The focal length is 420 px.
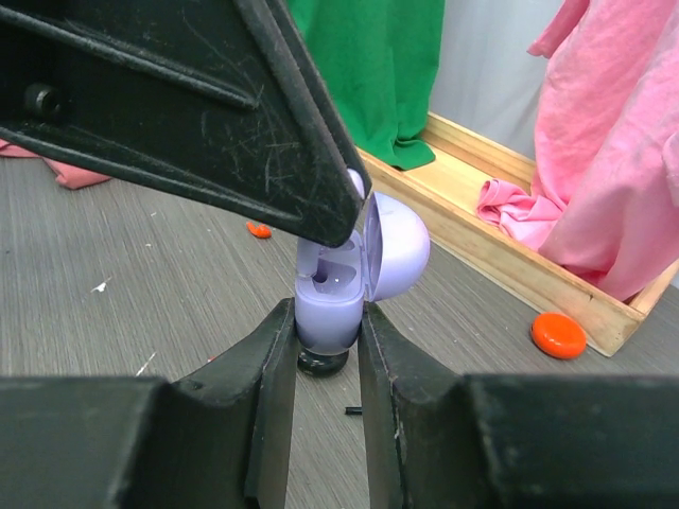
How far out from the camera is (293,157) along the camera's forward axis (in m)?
0.091

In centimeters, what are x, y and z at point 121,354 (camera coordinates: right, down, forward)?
(-16.9, 7.6, 32.9)

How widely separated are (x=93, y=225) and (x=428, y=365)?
0.456 m

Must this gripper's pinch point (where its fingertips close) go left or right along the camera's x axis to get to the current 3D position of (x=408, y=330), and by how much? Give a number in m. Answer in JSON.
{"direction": "right", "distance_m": 0.073}

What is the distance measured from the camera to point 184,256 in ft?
1.401

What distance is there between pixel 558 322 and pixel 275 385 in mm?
388

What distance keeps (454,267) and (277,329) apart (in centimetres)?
39.4

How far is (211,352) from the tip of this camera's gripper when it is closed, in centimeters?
22.5

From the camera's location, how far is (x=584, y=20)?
0.477 meters

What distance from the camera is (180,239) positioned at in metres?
0.447

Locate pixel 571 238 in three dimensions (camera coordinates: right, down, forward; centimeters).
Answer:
(23.1, -2.1, 40.2)

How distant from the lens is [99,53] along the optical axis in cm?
8.1

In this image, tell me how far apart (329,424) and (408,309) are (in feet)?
0.490

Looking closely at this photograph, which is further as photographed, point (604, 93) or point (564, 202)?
point (564, 202)

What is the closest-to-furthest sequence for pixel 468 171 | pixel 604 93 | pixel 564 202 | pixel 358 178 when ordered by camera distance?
pixel 358 178 < pixel 604 93 < pixel 564 202 < pixel 468 171

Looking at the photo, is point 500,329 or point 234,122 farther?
point 500,329

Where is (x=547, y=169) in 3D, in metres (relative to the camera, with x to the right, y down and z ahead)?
(0.286, -0.121, 0.553)

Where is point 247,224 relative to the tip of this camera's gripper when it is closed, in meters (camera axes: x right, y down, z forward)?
(-0.096, -0.058, 0.328)

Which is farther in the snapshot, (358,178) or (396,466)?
(358,178)

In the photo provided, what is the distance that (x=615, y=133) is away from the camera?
36.0 cm

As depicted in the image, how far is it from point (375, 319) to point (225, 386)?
0.056m

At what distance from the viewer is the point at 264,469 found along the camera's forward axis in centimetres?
7.8

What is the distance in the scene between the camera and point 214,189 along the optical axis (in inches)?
3.71

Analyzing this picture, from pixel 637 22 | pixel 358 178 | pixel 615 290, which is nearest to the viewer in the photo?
pixel 358 178

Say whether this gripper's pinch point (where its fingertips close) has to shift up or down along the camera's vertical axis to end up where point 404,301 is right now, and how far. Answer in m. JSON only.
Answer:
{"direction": "down", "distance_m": 0.025}

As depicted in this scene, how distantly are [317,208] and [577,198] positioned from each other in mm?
373

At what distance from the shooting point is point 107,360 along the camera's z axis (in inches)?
12.76
